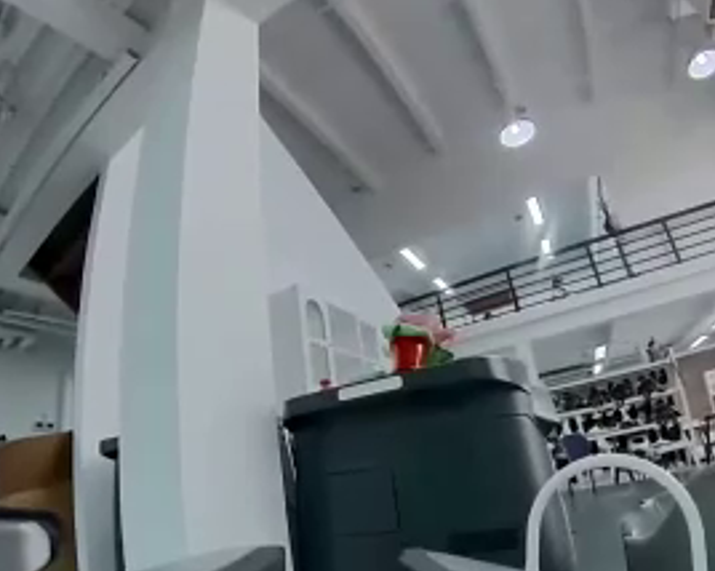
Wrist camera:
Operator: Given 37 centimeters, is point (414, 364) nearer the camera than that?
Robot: nope
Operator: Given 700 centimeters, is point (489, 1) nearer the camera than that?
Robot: yep
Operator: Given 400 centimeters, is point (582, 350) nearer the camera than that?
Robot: nope
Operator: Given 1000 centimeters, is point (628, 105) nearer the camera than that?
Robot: yep
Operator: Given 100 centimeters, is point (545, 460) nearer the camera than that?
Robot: yep
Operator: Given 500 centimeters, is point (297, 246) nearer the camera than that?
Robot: yep
